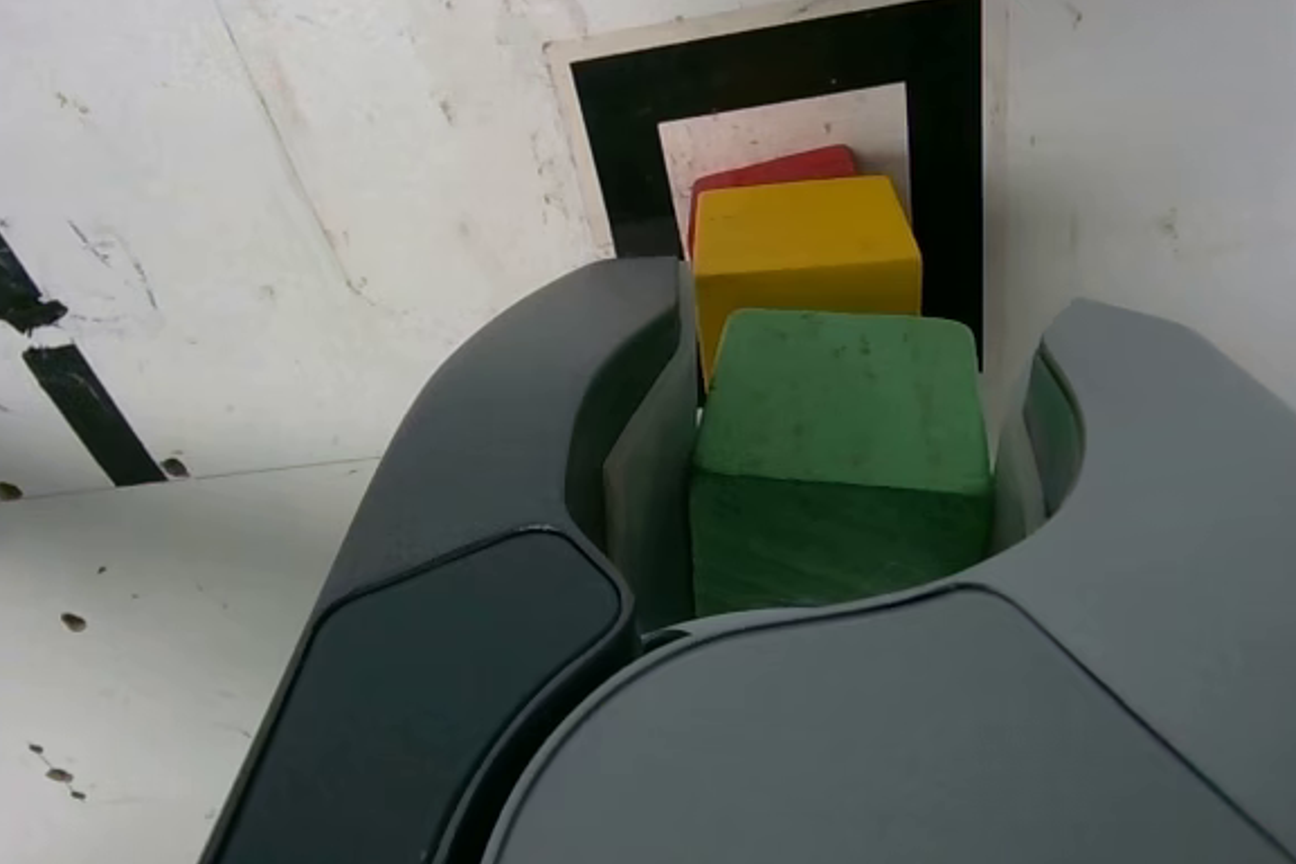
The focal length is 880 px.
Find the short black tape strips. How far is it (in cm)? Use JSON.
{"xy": [43, 367], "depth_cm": 27.2}
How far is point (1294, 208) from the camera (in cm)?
22.6
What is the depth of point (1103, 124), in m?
0.217
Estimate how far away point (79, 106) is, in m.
0.224
